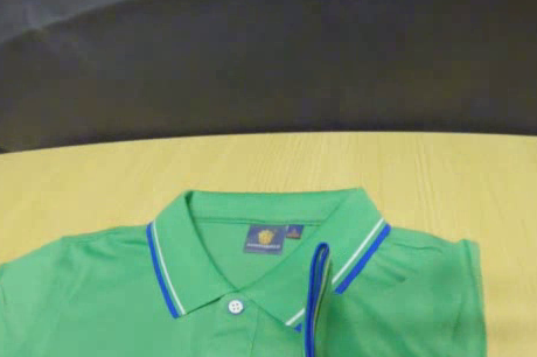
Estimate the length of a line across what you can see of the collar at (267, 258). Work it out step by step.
Physical size: about 15.2 cm
Edges: (153, 261), (369, 256)
Apparent size = sqrt((369 - 153)^2 + (261 - 256)^2) = 216 px
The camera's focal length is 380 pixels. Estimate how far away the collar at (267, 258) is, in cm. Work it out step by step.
Depth = focal length * physical size / apparent size = 380 * 15.2 / 216 = 26.7 cm
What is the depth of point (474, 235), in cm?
25.6
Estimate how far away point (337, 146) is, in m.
0.359
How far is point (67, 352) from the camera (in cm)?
19.7
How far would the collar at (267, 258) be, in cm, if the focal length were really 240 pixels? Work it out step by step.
Depth = focal length * physical size / apparent size = 240 * 15.2 / 216 = 16.9 cm
